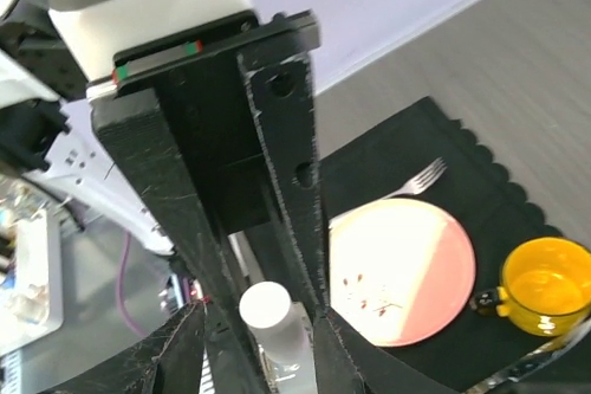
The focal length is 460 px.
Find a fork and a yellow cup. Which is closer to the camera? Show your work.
Fork: at (433, 172), depth ≈ 65.6 cm
Yellow cup: at (551, 278), depth ≈ 52.7 cm
Comparison: 52.7 < 65.6
Answer: yellow cup
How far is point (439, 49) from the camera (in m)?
0.754
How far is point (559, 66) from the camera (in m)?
0.651
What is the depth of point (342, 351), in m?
0.099
